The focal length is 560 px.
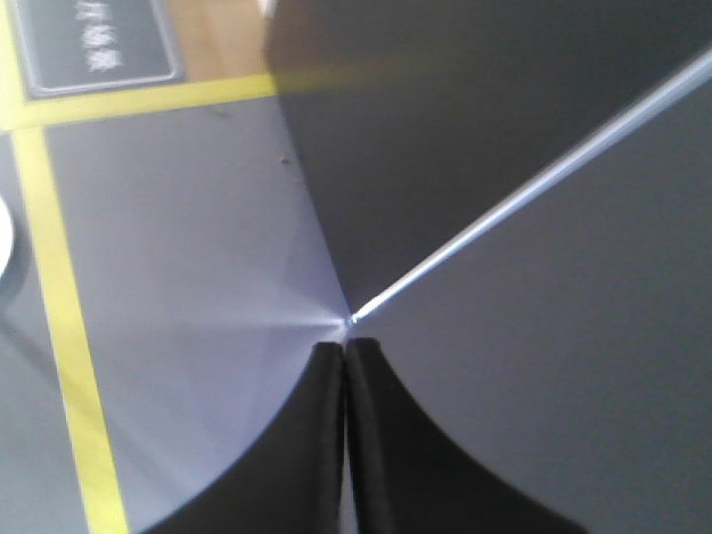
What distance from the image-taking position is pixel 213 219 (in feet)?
3.817

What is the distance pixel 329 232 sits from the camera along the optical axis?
1.137 meters

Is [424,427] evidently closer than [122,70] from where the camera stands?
Yes

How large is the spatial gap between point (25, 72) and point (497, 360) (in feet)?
3.838

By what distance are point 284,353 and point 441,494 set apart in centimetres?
103.3

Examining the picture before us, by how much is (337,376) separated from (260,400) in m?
0.983

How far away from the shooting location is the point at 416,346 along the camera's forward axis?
0.814 m

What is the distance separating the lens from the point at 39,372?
100.9 centimetres

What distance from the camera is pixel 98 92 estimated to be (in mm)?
1230

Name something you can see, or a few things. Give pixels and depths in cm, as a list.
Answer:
- dark grey panel (539, 333): 55.8 cm

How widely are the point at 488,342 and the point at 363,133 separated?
424 mm

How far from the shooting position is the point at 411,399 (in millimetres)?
91

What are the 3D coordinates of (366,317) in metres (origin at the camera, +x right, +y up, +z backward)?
(0.017, -0.090, -1.018)

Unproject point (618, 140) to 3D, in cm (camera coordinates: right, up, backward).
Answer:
(21.7, 10.5, -47.5)

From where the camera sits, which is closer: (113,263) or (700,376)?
(700,376)

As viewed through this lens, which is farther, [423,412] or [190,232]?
[190,232]

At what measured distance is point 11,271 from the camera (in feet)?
3.451

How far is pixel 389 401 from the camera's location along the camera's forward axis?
0.091 m
